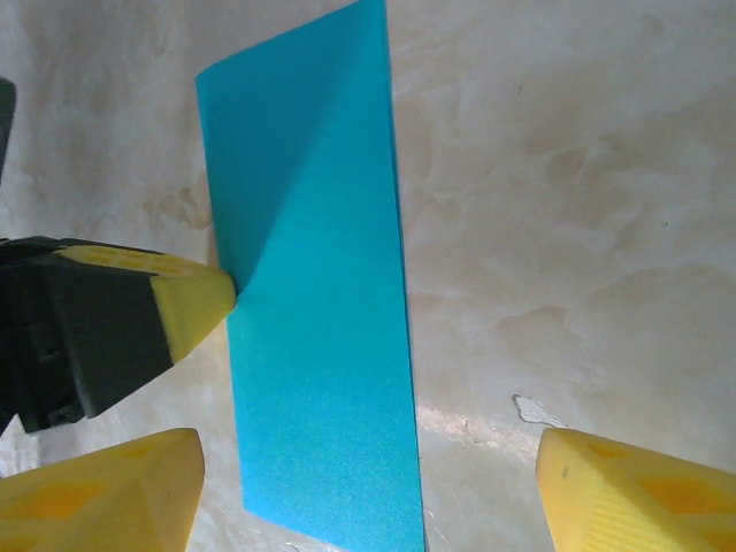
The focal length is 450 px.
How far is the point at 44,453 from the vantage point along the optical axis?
388mm

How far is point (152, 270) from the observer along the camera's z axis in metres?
0.169

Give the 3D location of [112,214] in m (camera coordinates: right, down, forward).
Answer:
(-0.150, -0.039, 0.262)

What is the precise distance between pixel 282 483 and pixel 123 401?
145 mm

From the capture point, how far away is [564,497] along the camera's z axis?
3.28 inches

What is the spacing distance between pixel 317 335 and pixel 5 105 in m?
0.139

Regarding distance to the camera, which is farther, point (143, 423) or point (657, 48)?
point (143, 423)

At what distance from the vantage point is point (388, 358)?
155mm

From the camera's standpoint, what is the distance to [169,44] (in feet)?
0.685

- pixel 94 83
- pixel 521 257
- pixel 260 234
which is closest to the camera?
pixel 521 257

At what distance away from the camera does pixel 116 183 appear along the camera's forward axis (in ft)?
0.833

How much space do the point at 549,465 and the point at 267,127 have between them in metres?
0.151

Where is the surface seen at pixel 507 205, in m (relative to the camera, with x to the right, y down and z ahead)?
(0.038, -0.021, 0.124)

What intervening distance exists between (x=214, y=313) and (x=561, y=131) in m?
0.143

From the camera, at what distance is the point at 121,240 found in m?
0.259

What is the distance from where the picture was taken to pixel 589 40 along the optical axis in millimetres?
108

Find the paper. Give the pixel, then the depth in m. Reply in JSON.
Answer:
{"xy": [323, 346], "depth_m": 0.172}

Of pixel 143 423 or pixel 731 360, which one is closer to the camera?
pixel 731 360

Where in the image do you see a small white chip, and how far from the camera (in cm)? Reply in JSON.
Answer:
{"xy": [531, 407], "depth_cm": 12.7}
